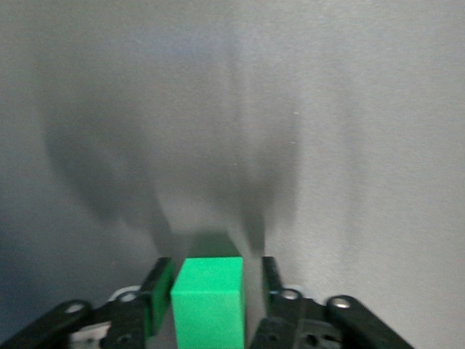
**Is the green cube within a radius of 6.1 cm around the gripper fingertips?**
Yes.

